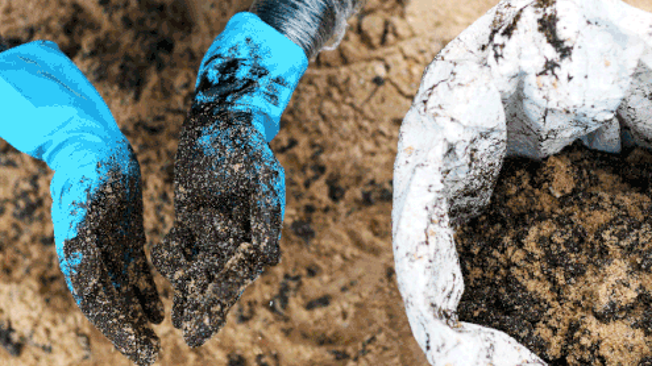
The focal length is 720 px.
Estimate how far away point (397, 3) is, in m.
0.696
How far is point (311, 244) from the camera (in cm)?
69.6
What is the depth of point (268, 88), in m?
0.564
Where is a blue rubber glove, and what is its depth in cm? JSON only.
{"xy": [229, 175], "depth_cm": 52.1}
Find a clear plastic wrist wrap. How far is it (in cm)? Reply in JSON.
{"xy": [308, 8], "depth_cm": 56.9}
